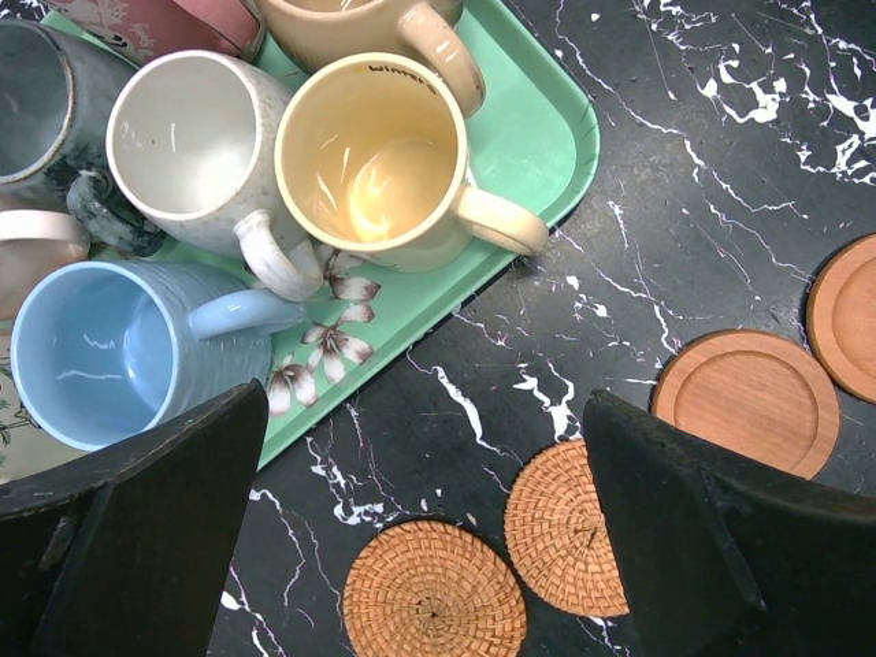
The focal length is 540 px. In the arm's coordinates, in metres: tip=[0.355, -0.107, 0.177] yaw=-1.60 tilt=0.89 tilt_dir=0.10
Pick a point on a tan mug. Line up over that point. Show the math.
Tan mug: at (372, 140)
Spot straight below the gripper: (470, 368)
Error right in the image ≈ -0.049 m
Error up in the image ≈ 0.121 m
Image right, in the arm's axes = (cos(yaw), sin(yaw)) = (cos(-1.60), sin(-1.60)) = (-0.029, -1.000)
Image up, in the arm's axes = (-sin(yaw), cos(yaw)) = (1.000, -0.029)
Move = error right * image right + error up * image up = -0.049 * (-0.029, -1.000) + 0.121 * (1.000, -0.029) = (0.122, 0.045) m
Goal = tip + move = (0.355, -0.107) + (0.122, 0.045) = (0.477, -0.062) m
Distance to move = sqrt(0.122^2 + 0.045^2) = 0.130 m
Already lined up (within 0.02 m)? 0.130 >= 0.02, so no
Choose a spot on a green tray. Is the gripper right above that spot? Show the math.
Green tray: at (534, 133)
Spot straight below the gripper: (470, 368)
Error right in the image ≈ 0.036 m
Error up in the image ≈ 0.131 m
Image right, in the arm's axes = (cos(yaw), sin(yaw)) = (cos(-1.60), sin(-1.60)) = (-0.029, -1.000)
Image up, in the arm's axes = (-sin(yaw), cos(yaw)) = (1.000, -0.029)
Move = error right * image right + error up * image up = 0.036 * (-0.029, -1.000) + 0.131 * (1.000, -0.029) = (0.130, -0.040) m
Goal = tip + move = (0.355, -0.107) + (0.130, -0.040) = (0.485, -0.147) m
Distance to move = sqrt(0.130^2 + (-0.040)^2) = 0.136 m
Lined up (within 0.02 m)? 0.136 >= 0.02, so no
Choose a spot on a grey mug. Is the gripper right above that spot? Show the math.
Grey mug: at (62, 82)
Spot straight below the gripper: (470, 368)
Error right in the image ≈ -0.201 m
Error up in the image ≈ 0.146 m
Image right, in the arm's axes = (cos(yaw), sin(yaw)) = (cos(-1.60), sin(-1.60)) = (-0.029, -1.000)
Image up, in the arm's axes = (-sin(yaw), cos(yaw)) = (1.000, -0.029)
Move = error right * image right + error up * image up = -0.201 * (-0.029, -1.000) + 0.146 * (1.000, -0.029) = (0.152, 0.197) m
Goal = tip + move = (0.355, -0.107) + (0.152, 0.197) = (0.507, 0.090) m
Distance to move = sqrt(0.152^2 + 0.197^2) = 0.249 m
Lined up (within 0.02 m)? 0.249 >= 0.02, so no
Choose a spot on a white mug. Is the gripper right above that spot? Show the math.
White mug: at (196, 117)
Spot straight below the gripper: (470, 368)
Error right in the image ≈ -0.134 m
Error up in the image ≈ 0.129 m
Image right, in the arm's axes = (cos(yaw), sin(yaw)) = (cos(-1.60), sin(-1.60)) = (-0.029, -1.000)
Image up, in the arm's axes = (-sin(yaw), cos(yaw)) = (1.000, -0.029)
Move = error right * image right + error up * image up = -0.134 * (-0.029, -1.000) + 0.129 * (1.000, -0.029) = (0.133, 0.130) m
Goal = tip + move = (0.355, -0.107) + (0.133, 0.130) = (0.488, 0.023) m
Distance to move = sqrt(0.133^2 + 0.130^2) = 0.186 m
Lined up (within 0.02 m)? 0.186 >= 0.02, so no
